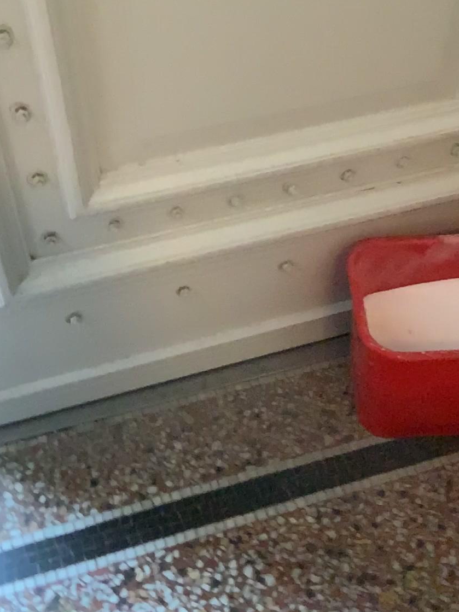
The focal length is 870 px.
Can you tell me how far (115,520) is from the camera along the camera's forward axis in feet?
4.45

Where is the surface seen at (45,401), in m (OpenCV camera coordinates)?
(-0.31, 0.16, 1.46)

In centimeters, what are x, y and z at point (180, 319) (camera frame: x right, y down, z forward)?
(-8, 2, 144)

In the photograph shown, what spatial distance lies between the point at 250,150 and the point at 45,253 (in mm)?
323

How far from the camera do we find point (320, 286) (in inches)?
58.4

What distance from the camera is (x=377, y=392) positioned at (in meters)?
1.35

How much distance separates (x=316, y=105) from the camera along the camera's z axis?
1201mm

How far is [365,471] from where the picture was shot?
4.63 feet

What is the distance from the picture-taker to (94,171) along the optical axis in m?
1.16

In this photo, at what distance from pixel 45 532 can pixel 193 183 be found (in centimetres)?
58

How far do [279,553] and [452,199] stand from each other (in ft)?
2.03

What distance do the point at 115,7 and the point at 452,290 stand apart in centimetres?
73

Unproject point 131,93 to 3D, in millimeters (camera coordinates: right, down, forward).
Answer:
(-123, -267, 1088)

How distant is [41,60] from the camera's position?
987mm

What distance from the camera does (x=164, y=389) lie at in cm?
150

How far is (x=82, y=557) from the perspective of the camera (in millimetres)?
1316
